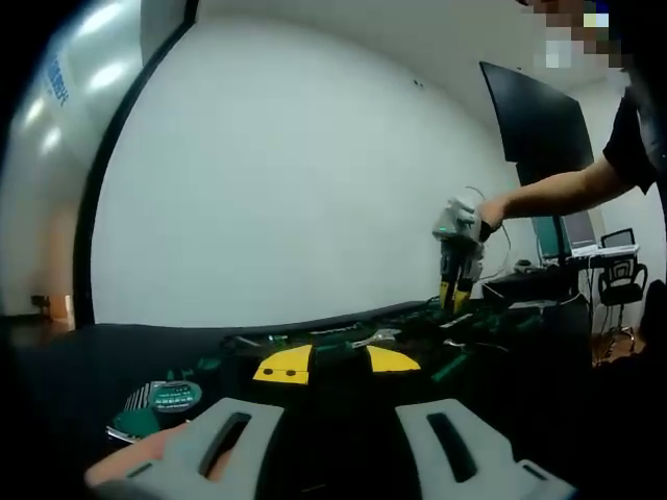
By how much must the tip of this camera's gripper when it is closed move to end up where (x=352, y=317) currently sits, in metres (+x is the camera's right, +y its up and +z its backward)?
(0.049, -0.153, -0.524)

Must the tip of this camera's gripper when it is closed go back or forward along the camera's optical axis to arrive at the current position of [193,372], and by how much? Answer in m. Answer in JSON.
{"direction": "forward", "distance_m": 0.074}

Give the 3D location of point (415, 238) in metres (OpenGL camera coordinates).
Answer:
(0.351, 0.055, -0.952)

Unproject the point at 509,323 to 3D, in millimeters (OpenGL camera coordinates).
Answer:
(260, -111, -246)

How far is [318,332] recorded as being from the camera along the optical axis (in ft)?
1.20

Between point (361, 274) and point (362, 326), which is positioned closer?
point (362, 326)

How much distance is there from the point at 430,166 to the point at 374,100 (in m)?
0.48

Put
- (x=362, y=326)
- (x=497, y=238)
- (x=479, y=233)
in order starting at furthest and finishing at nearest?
1. (x=497, y=238)
2. (x=362, y=326)
3. (x=479, y=233)

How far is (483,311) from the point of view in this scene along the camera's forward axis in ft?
1.19

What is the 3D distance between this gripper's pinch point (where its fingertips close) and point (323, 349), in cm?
16.5

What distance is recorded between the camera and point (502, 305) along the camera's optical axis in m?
0.37

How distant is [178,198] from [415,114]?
4.423 feet

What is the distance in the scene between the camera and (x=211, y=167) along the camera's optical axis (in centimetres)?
58.8

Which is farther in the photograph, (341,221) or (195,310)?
(341,221)

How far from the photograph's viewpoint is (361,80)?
0.97 meters

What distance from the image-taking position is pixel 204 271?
55.4 cm

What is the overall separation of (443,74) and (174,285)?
7.748 feet

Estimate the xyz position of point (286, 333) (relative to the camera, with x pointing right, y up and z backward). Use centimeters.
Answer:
(-9.2, -15.0, -36.8)

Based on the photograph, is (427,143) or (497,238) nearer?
(427,143)

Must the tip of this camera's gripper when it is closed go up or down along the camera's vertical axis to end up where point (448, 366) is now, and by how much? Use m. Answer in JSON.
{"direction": "down", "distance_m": 0.061}

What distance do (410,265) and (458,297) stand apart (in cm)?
58.7

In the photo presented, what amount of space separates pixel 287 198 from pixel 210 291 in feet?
1.26

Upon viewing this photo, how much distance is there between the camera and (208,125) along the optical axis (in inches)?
23.19

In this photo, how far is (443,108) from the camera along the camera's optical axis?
52.87 inches

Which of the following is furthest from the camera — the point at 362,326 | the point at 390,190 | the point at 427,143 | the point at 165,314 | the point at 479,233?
the point at 427,143

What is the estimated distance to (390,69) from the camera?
114.7cm

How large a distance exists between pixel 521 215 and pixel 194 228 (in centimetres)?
82.3
